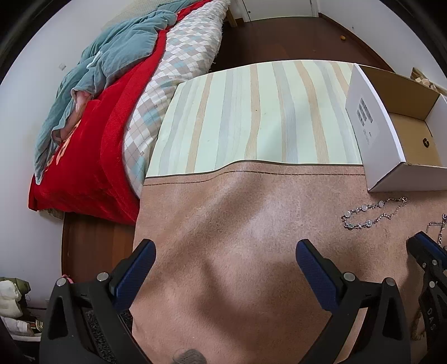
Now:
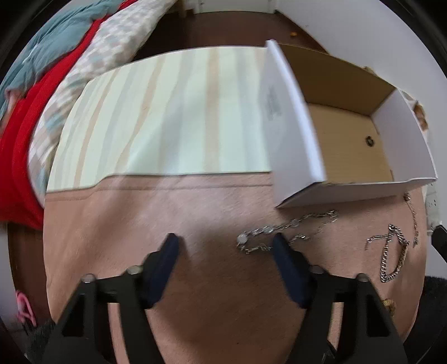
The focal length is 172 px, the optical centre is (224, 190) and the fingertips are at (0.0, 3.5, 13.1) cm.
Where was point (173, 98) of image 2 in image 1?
[283, 104]
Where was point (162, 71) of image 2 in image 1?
[259, 79]
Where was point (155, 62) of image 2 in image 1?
[249, 71]
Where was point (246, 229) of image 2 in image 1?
[350, 207]
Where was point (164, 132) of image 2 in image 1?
[284, 130]
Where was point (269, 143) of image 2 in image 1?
[361, 143]
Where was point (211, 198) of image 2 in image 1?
[325, 183]
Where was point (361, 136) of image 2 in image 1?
[420, 138]
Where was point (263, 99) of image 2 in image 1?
[353, 109]
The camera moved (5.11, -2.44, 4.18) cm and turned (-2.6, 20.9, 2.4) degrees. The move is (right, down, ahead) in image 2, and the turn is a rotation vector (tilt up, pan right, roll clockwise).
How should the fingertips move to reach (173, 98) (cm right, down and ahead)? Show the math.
Same point in image 1: (283, 104)
Lens distortion: too large to triangulate
Estimated depth ~ 16.1 cm
Right of the camera ~ -5.6 cm
Down from the camera ~ -9.9 cm
Offset = (right, down, depth) - fingertips = (-5.6, -9.9, 16.1) - (0.0, 3.5, 13.1) = (-5.6, -13.4, 3.0) cm
If I closed now, would that point be between the fingertips? no
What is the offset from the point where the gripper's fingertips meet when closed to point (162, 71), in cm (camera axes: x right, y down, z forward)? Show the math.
Same point in image 1: (259, 79)
Lens distortion: too large to triangulate
Estimated depth ~ 18.1 cm
Right of the camera ~ -8.5 cm
Down from the camera ~ -16.1 cm
Offset = (right, down, depth) - fingertips = (-8.5, -16.1, 18.1) - (0.0, 3.5, 13.1) = (-8.5, -19.6, 5.0) cm
If I closed now, would that point be between the fingertips? no
